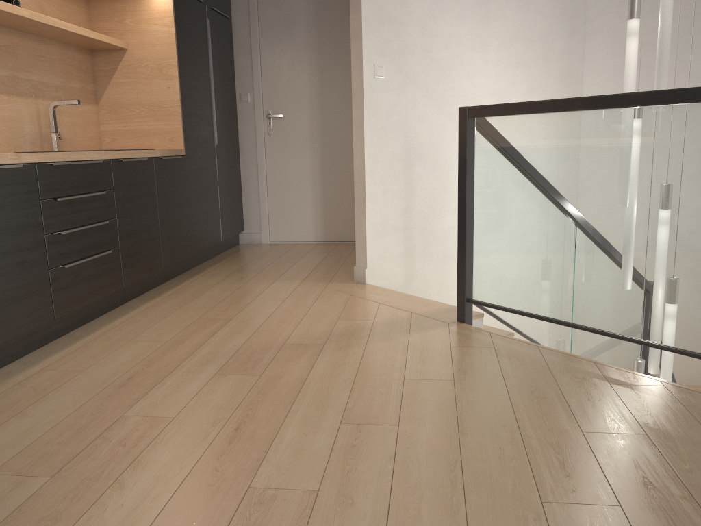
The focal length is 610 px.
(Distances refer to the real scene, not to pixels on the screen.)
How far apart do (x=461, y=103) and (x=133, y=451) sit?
3127 mm

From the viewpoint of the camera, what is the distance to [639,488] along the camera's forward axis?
4.89 ft

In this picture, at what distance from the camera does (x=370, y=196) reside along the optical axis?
368 cm

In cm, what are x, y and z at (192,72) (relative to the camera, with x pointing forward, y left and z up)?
(427, 111, 134)

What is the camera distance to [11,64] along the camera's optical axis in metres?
3.30

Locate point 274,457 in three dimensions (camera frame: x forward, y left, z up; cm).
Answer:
(168, 21, -54)

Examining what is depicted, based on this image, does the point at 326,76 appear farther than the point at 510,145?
Yes

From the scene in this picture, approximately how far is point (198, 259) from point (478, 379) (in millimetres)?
2850

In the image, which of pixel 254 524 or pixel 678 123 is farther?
pixel 678 123

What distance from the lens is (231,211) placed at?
5.10 metres

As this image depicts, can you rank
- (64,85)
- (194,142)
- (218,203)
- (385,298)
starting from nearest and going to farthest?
(385,298) < (64,85) < (194,142) < (218,203)

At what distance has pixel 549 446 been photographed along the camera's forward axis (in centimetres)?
171

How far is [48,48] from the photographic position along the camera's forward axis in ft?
11.9

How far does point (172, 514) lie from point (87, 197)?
1987mm

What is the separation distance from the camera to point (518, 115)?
2.52 m

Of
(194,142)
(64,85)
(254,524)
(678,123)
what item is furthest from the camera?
(194,142)

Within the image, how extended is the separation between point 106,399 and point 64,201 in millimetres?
1119

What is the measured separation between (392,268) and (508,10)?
1.99 m

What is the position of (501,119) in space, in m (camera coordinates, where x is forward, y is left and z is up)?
(2.59, -0.64, 0.61)

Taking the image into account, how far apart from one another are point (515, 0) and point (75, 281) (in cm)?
340

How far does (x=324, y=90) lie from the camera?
16.8ft

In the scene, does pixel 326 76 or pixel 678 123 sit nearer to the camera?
pixel 678 123

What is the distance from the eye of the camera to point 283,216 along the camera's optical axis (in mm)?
5390
